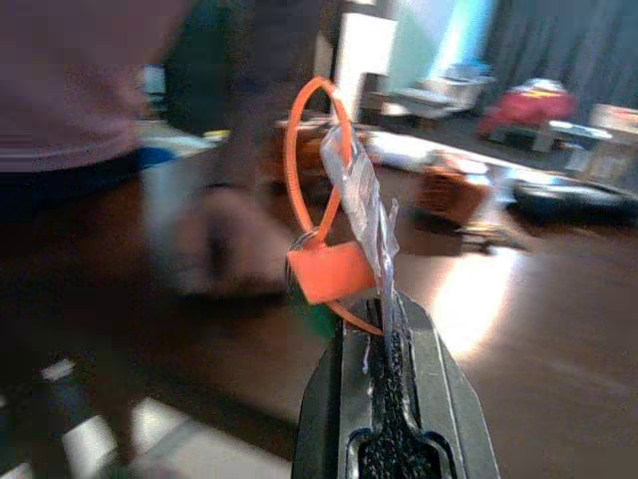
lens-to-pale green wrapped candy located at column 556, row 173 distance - Not found.
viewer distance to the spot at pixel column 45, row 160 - 17.2 inches.
